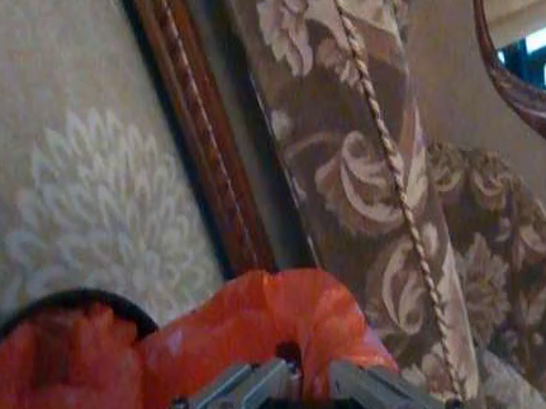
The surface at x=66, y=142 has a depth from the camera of 24 in.
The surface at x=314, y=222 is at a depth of 26 in.
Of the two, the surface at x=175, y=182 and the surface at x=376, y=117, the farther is the surface at x=175, y=182.
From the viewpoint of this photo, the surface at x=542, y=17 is 70 in away.
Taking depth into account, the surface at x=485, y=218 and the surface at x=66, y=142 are 45 in apart.
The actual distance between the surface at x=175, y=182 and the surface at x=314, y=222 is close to 13 in.
